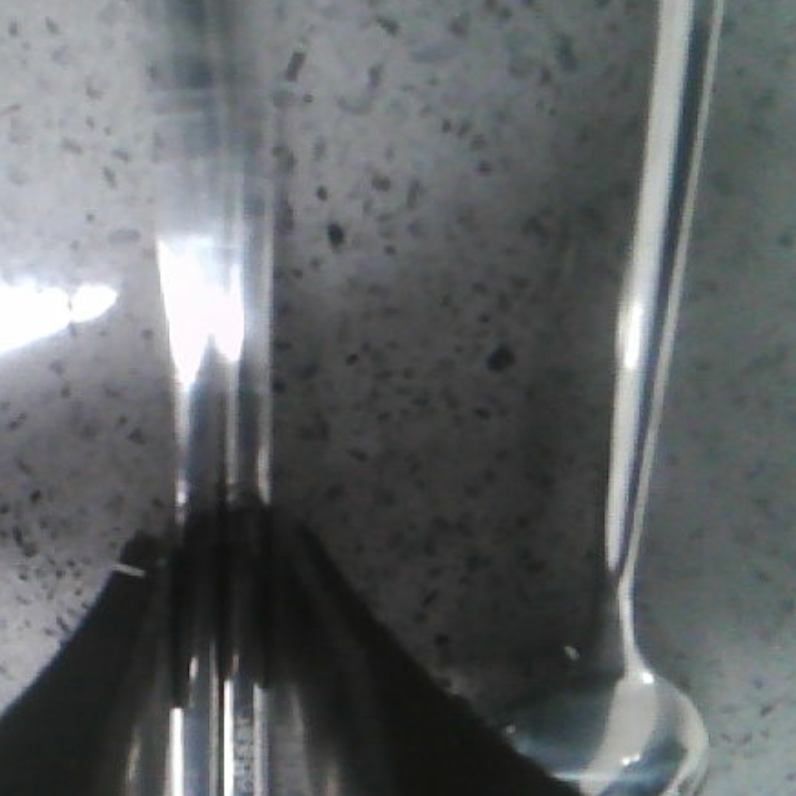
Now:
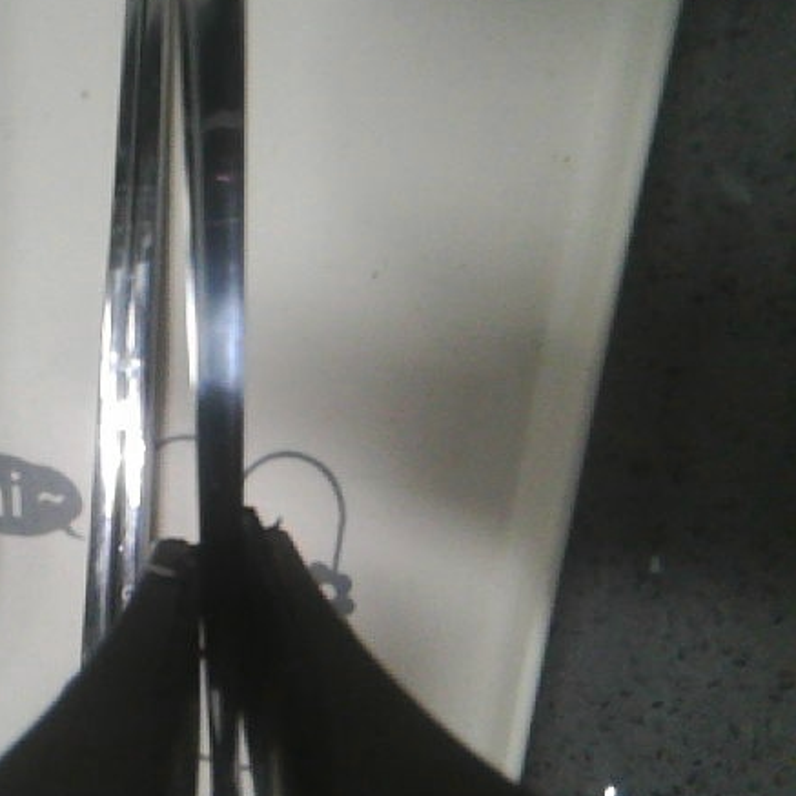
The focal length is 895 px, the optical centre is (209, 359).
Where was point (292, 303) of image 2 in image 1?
out of view
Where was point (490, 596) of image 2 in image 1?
out of view
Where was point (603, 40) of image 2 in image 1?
out of view
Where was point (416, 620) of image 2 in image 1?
out of view
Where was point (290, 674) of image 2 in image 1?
on the gripper
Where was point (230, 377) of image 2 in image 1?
moved
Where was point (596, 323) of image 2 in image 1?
out of view
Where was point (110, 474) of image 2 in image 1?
out of view
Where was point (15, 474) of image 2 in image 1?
out of view
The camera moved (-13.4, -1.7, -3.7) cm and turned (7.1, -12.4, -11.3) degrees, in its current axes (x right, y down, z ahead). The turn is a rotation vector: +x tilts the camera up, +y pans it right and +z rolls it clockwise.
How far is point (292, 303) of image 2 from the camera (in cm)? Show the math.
Match in image 1: out of view, so can't triangulate
Depth ≈ 17.9 cm
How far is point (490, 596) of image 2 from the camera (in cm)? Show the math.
Match in image 1: out of view, so can't triangulate
Depth ≈ 17.7 cm
